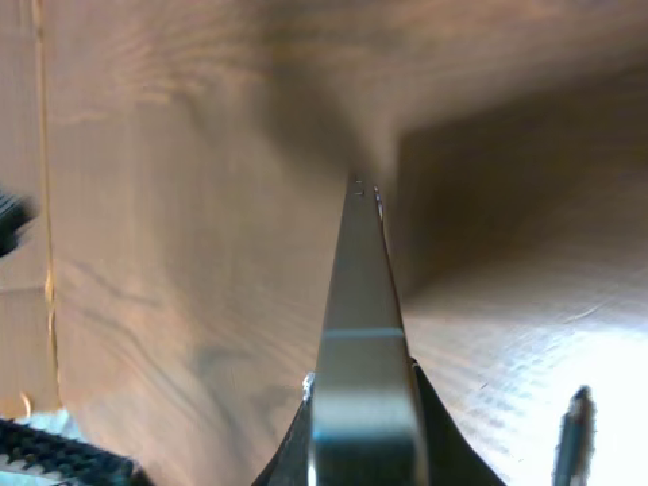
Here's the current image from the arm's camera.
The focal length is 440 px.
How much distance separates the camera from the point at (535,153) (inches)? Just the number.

5.9

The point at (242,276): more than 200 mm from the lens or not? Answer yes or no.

Yes

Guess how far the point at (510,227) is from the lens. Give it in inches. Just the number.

6.3

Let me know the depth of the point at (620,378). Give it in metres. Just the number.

0.135

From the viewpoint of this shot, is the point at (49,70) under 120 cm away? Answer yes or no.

Yes

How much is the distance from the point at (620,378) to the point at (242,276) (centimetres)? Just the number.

22.7

